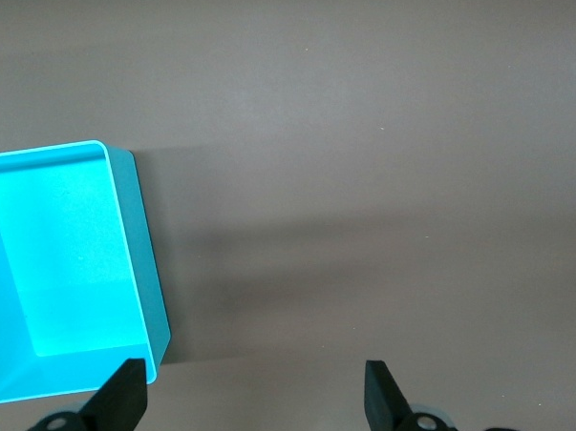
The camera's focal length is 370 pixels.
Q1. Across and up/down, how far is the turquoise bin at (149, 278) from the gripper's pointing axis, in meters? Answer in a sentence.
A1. To line the gripper up with the turquoise bin at (149, 278) in its own frame, it should move 0.176 meters left and 0.044 meters down.

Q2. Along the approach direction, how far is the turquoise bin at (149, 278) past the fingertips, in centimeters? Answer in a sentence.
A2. The axial distance from the jaws to the turquoise bin at (149, 278) is 35.6 centimeters.

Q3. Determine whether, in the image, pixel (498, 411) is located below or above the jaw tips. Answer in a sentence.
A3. Pixel (498, 411) appears below the jaw tips in the image.

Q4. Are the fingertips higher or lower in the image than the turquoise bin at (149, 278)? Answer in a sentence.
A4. In the image, the fingertips appear lower than the turquoise bin at (149, 278).

